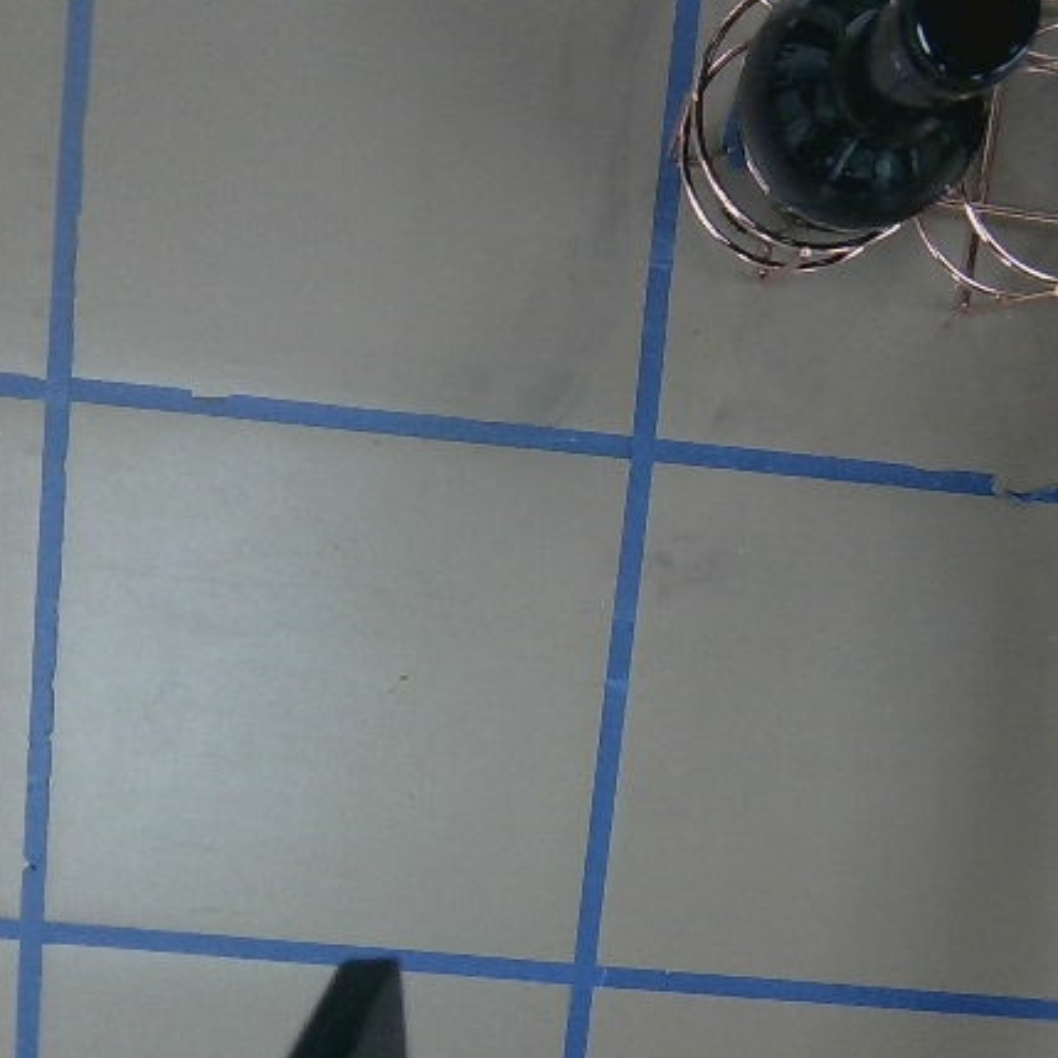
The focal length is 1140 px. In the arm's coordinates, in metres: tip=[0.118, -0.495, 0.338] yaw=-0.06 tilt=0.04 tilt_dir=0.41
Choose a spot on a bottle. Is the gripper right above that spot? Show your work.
Bottle: at (869, 72)
Going straight down, the gripper lands at: (658, 633)
Offset right in the picture ≈ 0.043 m
Offset up in the picture ≈ 0.162 m
Picture right, in the arm's axes = (cos(yaw), sin(yaw)) = (cos(-0.06), sin(-0.06)) = (0.998, -0.060)
Picture up, in the arm's axes = (-sin(yaw), cos(yaw)) = (0.060, 0.998)
Move = offset right * picture right + offset up * picture up = 0.043 * (0.998, -0.060) + 0.162 * (0.060, 0.998) = (0.053, 0.159) m
Goal = tip + move = (0.118, -0.495) + (0.053, 0.159) = (0.171, -0.336) m
Distance to move = sqrt(0.053^2 + 0.159^2) = 0.168 m
Lined up (within 0.02 m)? 0.168 >= 0.02, so no
